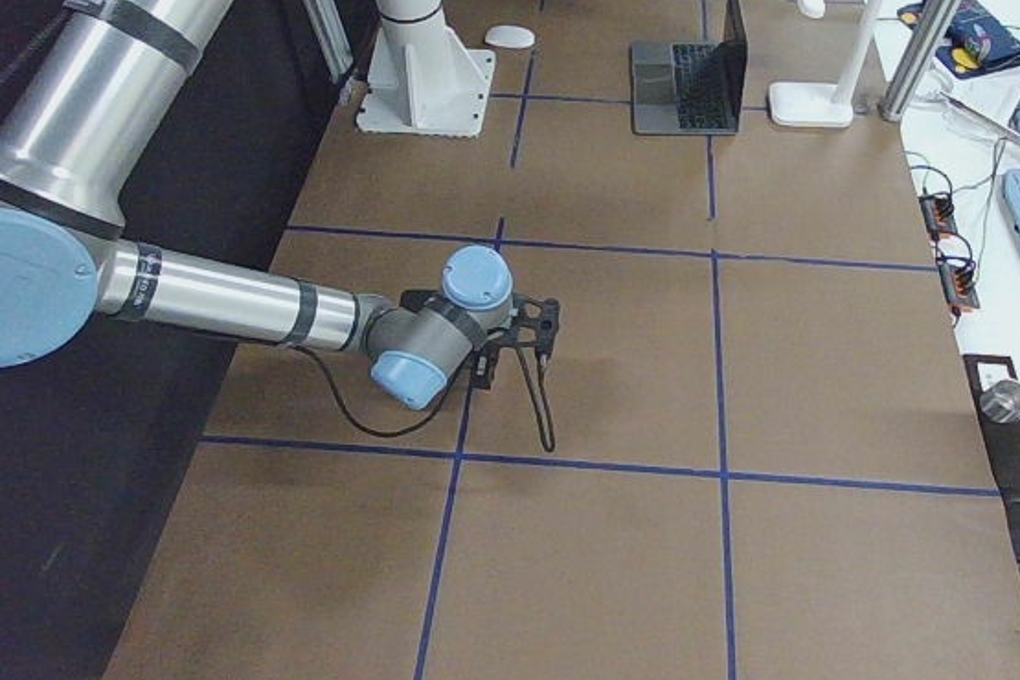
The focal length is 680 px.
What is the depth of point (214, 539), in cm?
95.5
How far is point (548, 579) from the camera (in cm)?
92.7
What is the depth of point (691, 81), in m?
1.502
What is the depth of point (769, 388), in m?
1.089
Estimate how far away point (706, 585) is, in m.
0.920
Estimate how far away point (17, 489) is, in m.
0.805
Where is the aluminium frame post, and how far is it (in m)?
(945, 13), 1.222 m
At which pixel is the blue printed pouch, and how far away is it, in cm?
(974, 39), 171.9 cm
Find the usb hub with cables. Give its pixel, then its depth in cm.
(938, 206), 139.0 cm
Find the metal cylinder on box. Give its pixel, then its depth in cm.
(1006, 401), 108.0 cm
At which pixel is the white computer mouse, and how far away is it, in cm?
(498, 35), 157.8 cm
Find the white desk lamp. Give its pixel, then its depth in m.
(831, 103), 1.440 m
